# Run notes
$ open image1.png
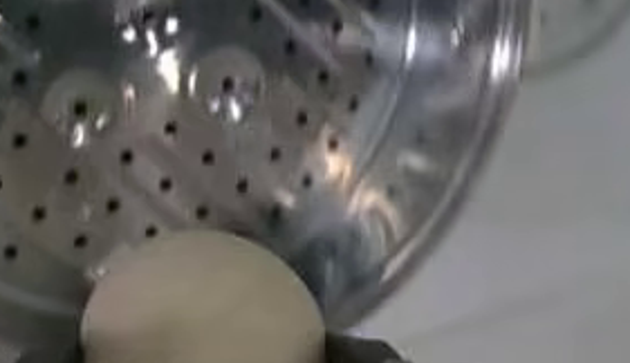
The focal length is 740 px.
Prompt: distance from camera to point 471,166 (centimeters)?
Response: 34.1 cm

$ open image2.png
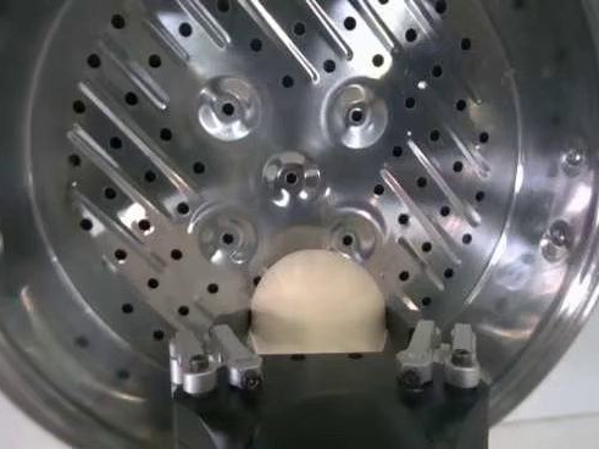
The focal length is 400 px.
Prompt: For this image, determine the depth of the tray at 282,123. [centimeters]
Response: 22.5 cm

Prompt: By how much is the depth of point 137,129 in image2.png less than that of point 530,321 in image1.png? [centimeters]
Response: 47.5 cm

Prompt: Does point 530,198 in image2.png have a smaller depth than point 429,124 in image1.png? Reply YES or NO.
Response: YES

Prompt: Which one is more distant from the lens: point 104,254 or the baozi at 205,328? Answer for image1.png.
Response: point 104,254

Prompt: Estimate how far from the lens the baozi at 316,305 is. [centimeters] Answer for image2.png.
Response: 22.7 cm

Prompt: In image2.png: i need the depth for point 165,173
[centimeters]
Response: 22.3 cm

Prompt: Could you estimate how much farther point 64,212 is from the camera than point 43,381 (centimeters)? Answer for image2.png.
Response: 5.7 cm

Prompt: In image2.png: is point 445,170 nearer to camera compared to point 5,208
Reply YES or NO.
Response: NO

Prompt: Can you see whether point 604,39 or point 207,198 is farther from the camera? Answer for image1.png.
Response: point 604,39

